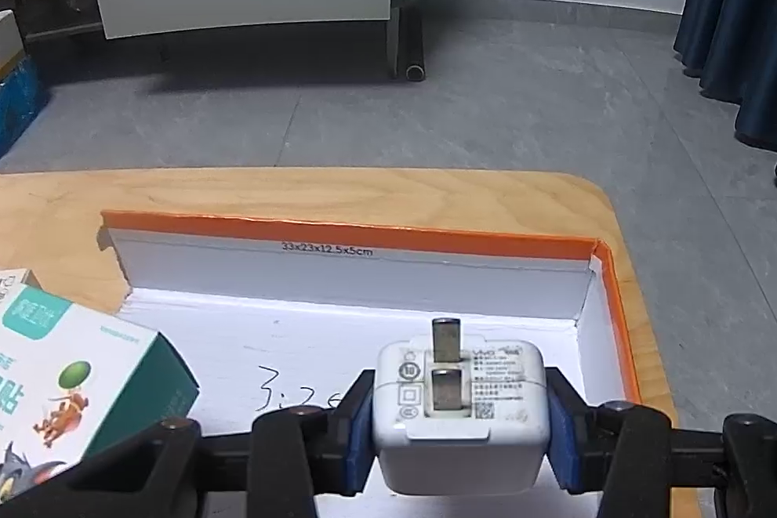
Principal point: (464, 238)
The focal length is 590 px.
Query: Assuming the axes x right, y down, z forward, what is the location of the white plug in m relative to the camera?
Result: 0.000, 0.033, 0.115
